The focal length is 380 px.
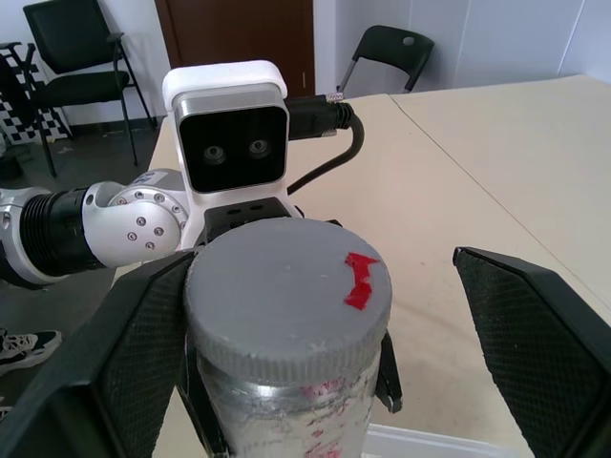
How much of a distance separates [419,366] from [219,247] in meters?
0.209

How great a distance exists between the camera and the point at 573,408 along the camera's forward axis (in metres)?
0.061

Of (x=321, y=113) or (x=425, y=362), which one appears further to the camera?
(x=425, y=362)

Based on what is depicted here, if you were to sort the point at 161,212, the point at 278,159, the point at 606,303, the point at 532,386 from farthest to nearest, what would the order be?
1. the point at 606,303
2. the point at 161,212
3. the point at 278,159
4. the point at 532,386

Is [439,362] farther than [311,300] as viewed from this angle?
Yes

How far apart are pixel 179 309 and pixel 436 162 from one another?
44.8cm

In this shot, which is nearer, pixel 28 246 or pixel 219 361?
pixel 219 361

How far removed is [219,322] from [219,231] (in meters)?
0.080

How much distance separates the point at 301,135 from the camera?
16.2 centimetres

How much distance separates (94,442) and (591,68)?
2.989ft

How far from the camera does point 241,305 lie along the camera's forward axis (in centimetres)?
7.9

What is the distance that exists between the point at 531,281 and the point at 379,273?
0.098 ft

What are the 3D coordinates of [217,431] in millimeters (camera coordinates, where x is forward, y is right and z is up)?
(96, -21, -53)

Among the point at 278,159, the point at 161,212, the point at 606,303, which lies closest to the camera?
the point at 278,159

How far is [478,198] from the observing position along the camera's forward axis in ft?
1.334

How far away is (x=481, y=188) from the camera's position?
16.67 inches

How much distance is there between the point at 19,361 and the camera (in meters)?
1.065

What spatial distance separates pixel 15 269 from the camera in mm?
228

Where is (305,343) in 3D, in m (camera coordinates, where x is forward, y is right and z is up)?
(0.070, 0.001, -0.022)

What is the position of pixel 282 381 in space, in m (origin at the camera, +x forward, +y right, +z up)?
(0.071, -0.003, -0.029)

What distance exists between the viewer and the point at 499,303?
8.2cm

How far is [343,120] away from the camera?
0.538 ft

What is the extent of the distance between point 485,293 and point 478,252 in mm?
11
